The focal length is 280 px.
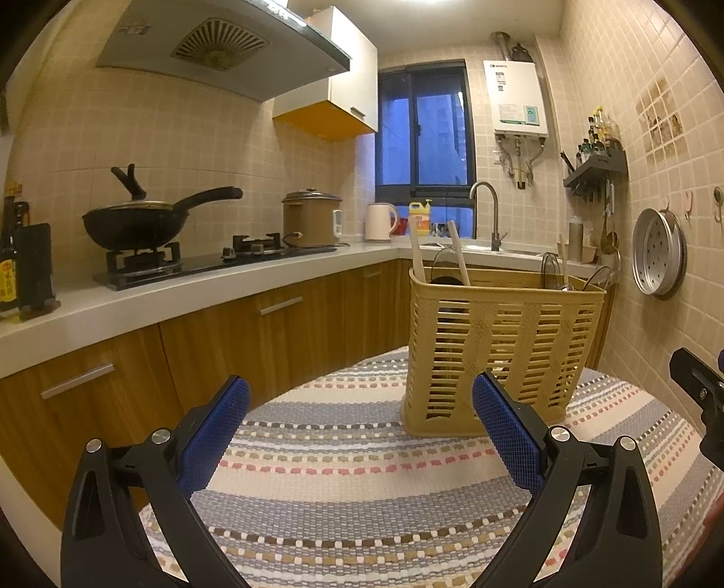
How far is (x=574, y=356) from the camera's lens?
203 millimetres

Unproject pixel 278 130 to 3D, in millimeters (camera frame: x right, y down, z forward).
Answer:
(-439, -880, 1209)

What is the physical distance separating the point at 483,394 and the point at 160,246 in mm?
725

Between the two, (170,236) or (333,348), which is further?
(333,348)

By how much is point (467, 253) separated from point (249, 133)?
3.727ft

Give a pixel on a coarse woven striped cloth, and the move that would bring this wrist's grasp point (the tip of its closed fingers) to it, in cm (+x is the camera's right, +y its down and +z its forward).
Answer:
(362, 488), offset (0.0, 11.2, 5.0)

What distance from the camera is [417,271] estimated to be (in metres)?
0.250

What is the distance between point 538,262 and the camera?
970 mm

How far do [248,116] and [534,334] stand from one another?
139.4cm

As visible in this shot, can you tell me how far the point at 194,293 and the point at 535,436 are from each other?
489 mm

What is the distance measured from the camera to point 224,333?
0.491 m

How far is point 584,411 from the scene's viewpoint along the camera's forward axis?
229 mm

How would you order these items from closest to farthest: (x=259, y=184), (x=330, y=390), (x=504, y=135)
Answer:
(x=330, y=390)
(x=259, y=184)
(x=504, y=135)

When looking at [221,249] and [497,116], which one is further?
[497,116]

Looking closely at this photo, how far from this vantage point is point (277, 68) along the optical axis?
0.784 metres

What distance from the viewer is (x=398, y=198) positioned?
182.6cm

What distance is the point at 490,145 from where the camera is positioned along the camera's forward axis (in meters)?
1.409

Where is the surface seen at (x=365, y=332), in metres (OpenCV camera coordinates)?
(0.013, 0.124, 1.069)

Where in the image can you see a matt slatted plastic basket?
(502,348)
